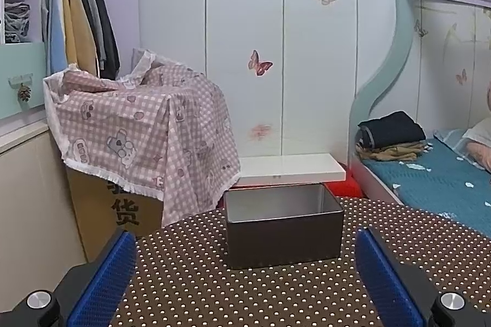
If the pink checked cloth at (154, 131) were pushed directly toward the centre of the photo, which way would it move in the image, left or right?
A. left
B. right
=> B. right
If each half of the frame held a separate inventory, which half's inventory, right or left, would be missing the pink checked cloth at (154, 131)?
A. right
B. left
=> A. right
